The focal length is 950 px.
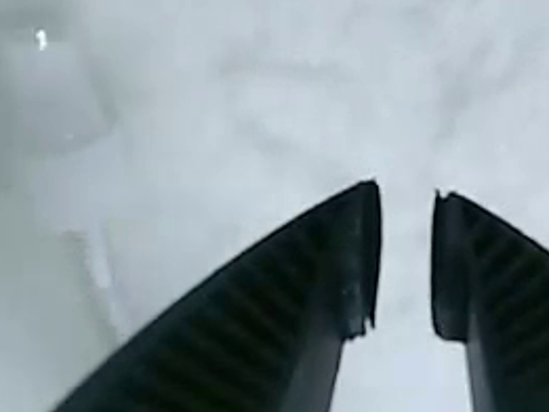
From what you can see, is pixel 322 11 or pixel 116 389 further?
pixel 322 11

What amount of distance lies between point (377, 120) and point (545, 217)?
1.72 inches

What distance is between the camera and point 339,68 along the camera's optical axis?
0.20 m

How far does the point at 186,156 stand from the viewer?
0.700ft

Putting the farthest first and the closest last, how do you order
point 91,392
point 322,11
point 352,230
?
point 322,11 > point 352,230 > point 91,392

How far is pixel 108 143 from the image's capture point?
21.5 cm

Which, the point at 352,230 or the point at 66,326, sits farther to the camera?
the point at 66,326

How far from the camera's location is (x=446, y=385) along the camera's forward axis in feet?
0.75

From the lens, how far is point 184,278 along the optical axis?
0.23 m

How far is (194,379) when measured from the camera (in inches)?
4.10

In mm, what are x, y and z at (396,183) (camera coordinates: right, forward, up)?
(27, 209, 5)

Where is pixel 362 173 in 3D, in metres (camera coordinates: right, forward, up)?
(0.019, 0.209, 0.007)

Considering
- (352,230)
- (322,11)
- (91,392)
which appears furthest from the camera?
(322,11)

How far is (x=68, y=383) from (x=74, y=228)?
0.04m

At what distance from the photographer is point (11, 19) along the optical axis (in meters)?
0.21

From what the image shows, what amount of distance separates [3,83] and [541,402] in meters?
0.15

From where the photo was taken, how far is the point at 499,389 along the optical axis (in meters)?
0.10

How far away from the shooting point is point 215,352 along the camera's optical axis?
4.27 inches

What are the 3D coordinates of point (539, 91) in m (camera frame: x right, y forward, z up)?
(0.056, 0.195, 0.024)

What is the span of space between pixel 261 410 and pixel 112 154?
125mm

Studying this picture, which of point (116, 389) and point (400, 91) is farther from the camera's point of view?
point (400, 91)

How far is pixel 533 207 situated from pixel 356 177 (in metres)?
0.04

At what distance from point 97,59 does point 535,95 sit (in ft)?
0.30
